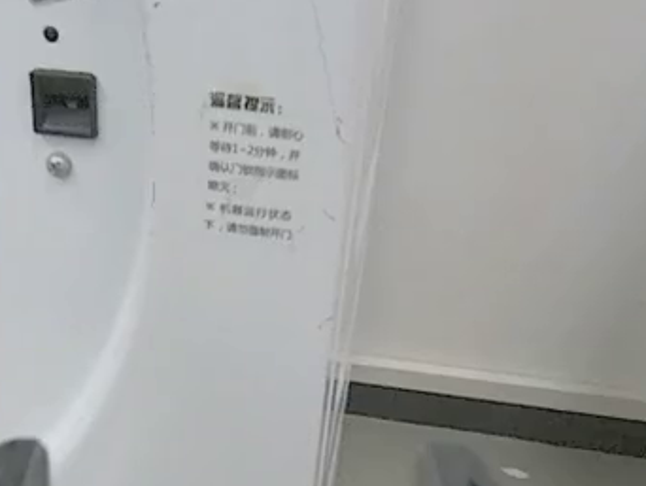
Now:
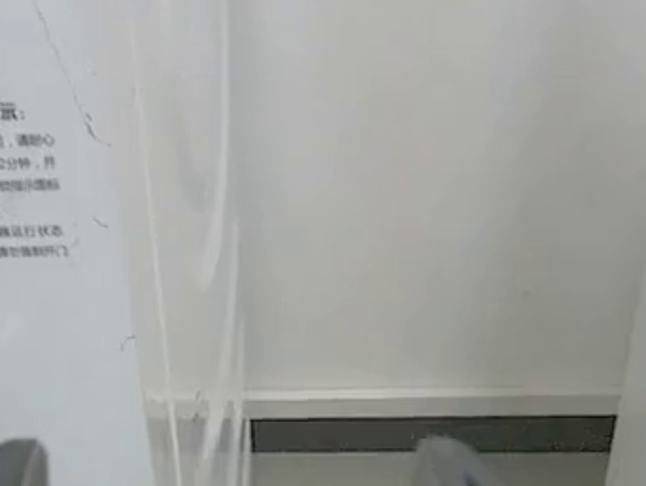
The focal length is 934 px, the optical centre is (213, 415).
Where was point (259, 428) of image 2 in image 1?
[354, 391]
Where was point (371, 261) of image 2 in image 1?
[493, 245]
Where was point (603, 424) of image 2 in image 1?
out of view
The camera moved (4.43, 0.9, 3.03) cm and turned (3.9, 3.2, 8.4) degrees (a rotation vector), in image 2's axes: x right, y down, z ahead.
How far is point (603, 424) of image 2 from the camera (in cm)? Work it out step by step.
In image 1: out of view, so can't triangulate
Depth ≈ 89.8 cm
